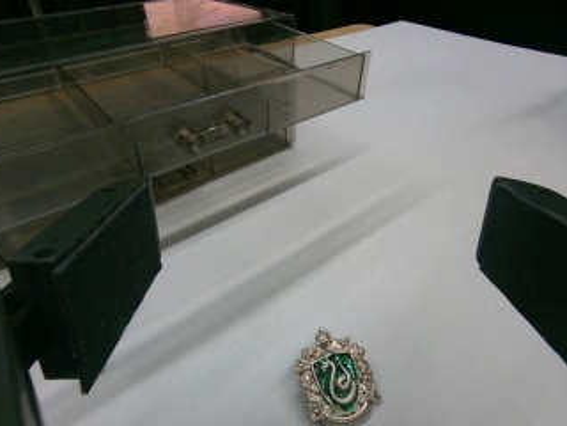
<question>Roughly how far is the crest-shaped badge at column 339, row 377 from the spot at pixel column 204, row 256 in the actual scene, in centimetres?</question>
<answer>roughly 11 cm</answer>
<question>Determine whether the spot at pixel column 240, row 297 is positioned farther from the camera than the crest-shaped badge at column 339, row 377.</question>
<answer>yes</answer>
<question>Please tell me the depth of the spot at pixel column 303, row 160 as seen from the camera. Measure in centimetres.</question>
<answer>roughly 33 cm</answer>
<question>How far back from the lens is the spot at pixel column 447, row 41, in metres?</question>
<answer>roughly 0.62 m</answer>
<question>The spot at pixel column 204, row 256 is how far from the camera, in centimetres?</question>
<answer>roughly 24 cm</answer>
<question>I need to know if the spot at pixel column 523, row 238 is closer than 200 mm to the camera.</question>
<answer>yes</answer>
